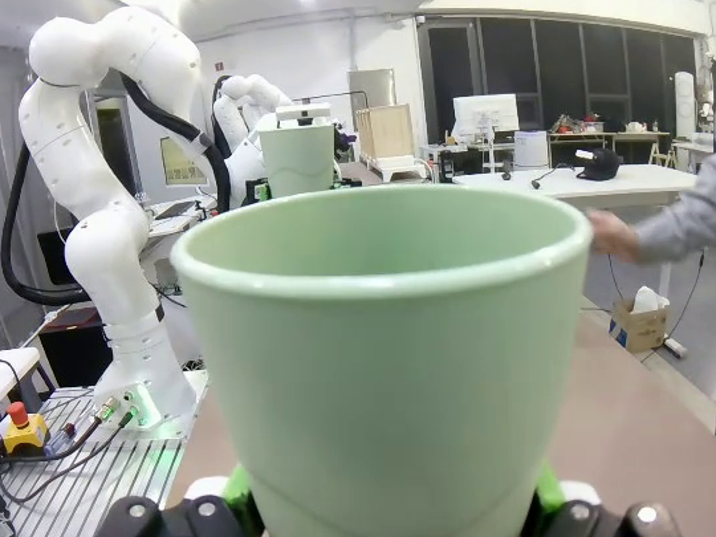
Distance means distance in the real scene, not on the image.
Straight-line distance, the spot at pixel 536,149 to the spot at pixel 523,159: 0.2 m.
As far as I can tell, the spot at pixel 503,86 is 5.5 m from the camera.
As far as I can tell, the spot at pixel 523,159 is 4.7 m from the camera.
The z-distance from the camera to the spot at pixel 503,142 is 5.0 m.
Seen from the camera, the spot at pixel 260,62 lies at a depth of 5.4 m.
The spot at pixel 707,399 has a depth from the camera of 1.7 m.
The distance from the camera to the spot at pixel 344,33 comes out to 5.3 m.
